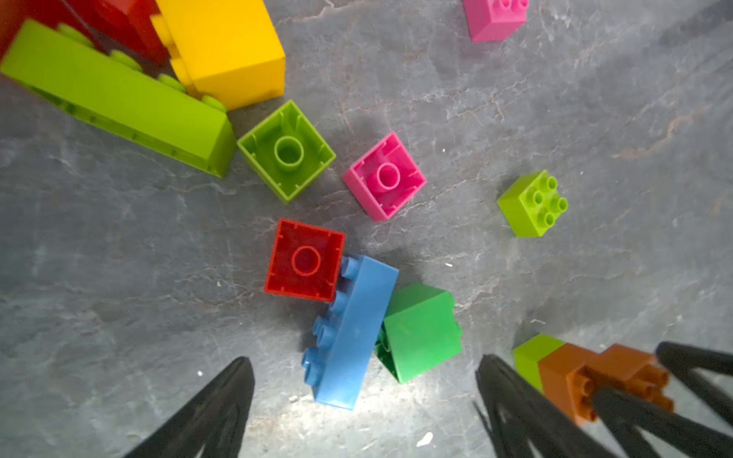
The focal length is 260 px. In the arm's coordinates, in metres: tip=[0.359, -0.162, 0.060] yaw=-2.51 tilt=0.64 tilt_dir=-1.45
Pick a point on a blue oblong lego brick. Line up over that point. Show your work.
Blue oblong lego brick: pixel (347, 333)
Where the gripper would land: (345, 351)
Offset right in the image ≈ 0.001 m
Offset up in the image ≈ 0.008 m
Image right, in the arm's axes = (cos(yaw), sin(yaw)) = (cos(-2.51), sin(-2.51)) = (-0.807, -0.590)
Image up, in the arm's axes = (-sin(yaw), cos(yaw)) = (0.590, -0.807)
Move = offset right × image right + offset up × image up = 0.001 × (-0.807, -0.590) + 0.008 × (0.590, -0.807) = (0.004, -0.007) m
Goal = tip + move = (0.359, -0.162) + (0.004, -0.007) = (0.363, -0.169) m
Distance to move = √(0.004² + (-0.007)²) = 0.008 m
Already lined up (within 0.02 m)? 0.008 < 0.02, so yes
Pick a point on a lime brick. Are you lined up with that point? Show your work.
Lime brick: pixel (540, 345)
Where the gripper would land: (345, 351)
Offset right in the image ≈ 0.151 m
Offset up in the image ≈ -0.021 m (measured parallel to the ground, though from here the point appears above the landing spot)
Image right, in the arm's axes = (cos(yaw), sin(yaw)) = (cos(-2.51), sin(-2.51)) = (-0.807, -0.590)
Image up, in the arm's axes = (-sin(yaw), cos(yaw)) = (0.590, -0.807)
Move = offset right × image right + offset up × image up = 0.151 × (-0.807, -0.590) + (-0.021) × (0.590, -0.807) = (-0.134, -0.072) m
Goal = tip + move = (0.359, -0.162) + (-0.134, -0.072) = (0.225, -0.234) m
Distance to move = √((-0.134)² + (-0.072)²) = 0.152 m
Lined up (within 0.02 m)? 0.152 ≥ 0.02, so no
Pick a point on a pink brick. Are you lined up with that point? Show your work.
Pink brick: pixel (494, 18)
Where the gripper would land: (345, 351)
Offset right in the image ≈ 0.100 m
Offset up in the image ≈ 0.184 m
Image right, in the arm's axes = (cos(yaw), sin(yaw)) = (cos(-2.51), sin(-2.51)) = (-0.807, -0.590)
Image up, in the arm's axes = (-sin(yaw), cos(yaw)) = (0.590, -0.807)
Move = offset right × image right + offset up × image up = 0.100 × (-0.807, -0.590) + 0.184 × (0.590, -0.807) = (0.028, -0.207) m
Goal = tip + move = (0.359, -0.162) + (0.028, -0.207) = (0.387, -0.369) m
Distance to move = √(0.028² + (-0.207)²) = 0.209 m
Lined up (within 0.02 m)? 0.209 ≥ 0.02, so no
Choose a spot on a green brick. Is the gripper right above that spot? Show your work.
Green brick: pixel (286, 150)
Where the gripper would land: (345, 351)
Offset right in the image ≈ -0.027 m
Offset up in the image ≈ 0.089 m
Image right, in the arm's axes = (cos(yaw), sin(yaw)) = (cos(-2.51), sin(-2.51)) = (-0.807, -0.590)
Image up, in the arm's axes = (-sin(yaw), cos(yaw)) = (0.590, -0.807)
Move = offset right × image right + offset up × image up = -0.027 × (-0.807, -0.590) + 0.089 × (0.590, -0.807) = (0.074, -0.056) m
Goal = tip + move = (0.359, -0.162) + (0.074, -0.056) = (0.433, -0.218) m
Distance to move = √(0.074² + (-0.056)²) = 0.093 m
Lined up (within 0.02 m)? 0.093 ≥ 0.02, so no
